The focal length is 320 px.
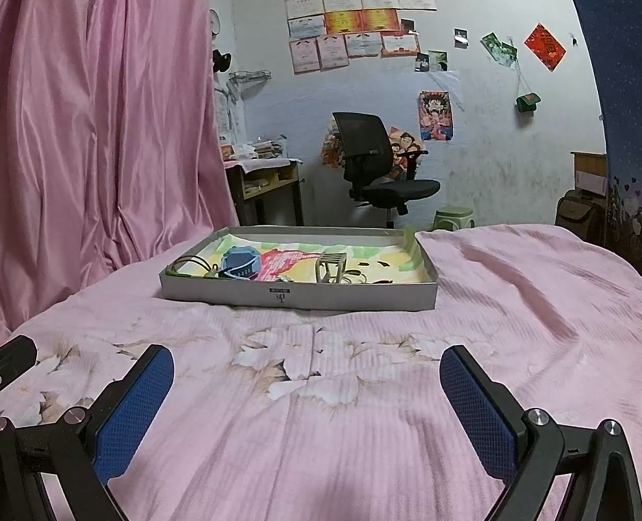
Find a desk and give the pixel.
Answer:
(263, 180)

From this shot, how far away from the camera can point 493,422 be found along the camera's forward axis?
0.068 meters

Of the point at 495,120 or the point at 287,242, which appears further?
the point at 495,120

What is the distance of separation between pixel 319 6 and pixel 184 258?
2358 millimetres

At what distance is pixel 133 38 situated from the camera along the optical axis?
31.86 inches

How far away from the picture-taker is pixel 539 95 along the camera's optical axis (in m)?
1.743

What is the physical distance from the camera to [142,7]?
807mm

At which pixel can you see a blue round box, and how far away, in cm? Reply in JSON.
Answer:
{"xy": [240, 262], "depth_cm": 43.2}

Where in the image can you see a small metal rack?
(332, 266)

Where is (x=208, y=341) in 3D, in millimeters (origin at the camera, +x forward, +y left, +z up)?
(281, 106, -78)

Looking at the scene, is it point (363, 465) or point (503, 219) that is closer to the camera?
point (363, 465)

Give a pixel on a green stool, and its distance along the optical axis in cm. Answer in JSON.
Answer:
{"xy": [453, 216], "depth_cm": 192.2}

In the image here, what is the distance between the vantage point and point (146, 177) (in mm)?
972

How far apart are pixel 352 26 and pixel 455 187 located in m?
1.405

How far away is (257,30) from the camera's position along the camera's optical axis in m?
1.929

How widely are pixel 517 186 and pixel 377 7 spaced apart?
5.541ft

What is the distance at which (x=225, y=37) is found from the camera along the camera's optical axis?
1.814 metres

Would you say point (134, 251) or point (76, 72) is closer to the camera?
point (76, 72)

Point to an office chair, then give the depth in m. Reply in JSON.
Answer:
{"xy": [373, 167], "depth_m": 1.857}

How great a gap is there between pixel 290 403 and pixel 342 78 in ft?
7.467

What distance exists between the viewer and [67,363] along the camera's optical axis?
198mm

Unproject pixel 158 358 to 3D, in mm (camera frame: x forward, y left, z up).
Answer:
(96, 56, -34)
